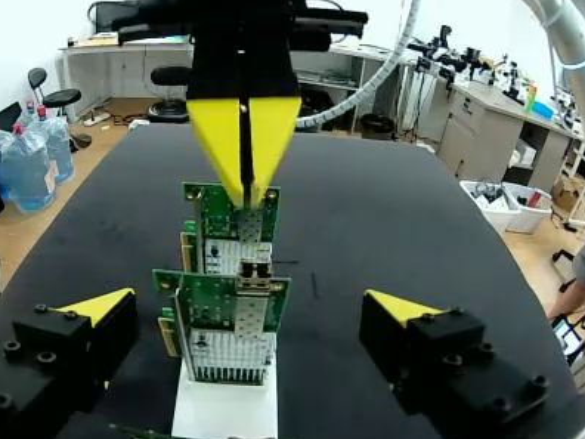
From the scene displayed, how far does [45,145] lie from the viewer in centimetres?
126.5

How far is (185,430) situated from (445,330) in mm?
212

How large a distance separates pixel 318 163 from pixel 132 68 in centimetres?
298.8

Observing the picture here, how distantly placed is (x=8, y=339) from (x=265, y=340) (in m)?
0.26

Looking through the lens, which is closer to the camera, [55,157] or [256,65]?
[256,65]

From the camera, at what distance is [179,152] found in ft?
1.71

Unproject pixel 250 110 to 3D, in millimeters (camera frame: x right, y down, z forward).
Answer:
(-16, -43, 115)

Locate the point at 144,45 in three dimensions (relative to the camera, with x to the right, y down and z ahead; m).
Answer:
(-1.135, -1.353, 1.944)

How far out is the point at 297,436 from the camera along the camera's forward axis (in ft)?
0.68

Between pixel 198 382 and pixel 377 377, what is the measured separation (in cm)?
15.8

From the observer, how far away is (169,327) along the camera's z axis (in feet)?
0.55

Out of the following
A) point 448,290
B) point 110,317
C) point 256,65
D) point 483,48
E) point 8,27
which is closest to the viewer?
point 110,317

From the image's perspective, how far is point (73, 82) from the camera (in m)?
2.10

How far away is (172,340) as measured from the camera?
17.4 centimetres

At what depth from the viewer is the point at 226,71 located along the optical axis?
0.398 feet

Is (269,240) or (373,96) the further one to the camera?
(373,96)

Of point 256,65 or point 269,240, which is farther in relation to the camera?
point 269,240

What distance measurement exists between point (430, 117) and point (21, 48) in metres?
3.23

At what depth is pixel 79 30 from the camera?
1.97 metres

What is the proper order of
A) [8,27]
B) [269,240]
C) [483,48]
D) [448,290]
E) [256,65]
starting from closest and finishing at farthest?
[256,65]
[269,240]
[448,290]
[8,27]
[483,48]

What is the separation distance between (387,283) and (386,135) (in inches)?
86.86

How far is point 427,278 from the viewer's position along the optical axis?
36.2cm

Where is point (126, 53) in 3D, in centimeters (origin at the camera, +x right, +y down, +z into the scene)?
(-165.0, -165.5, 248.2)
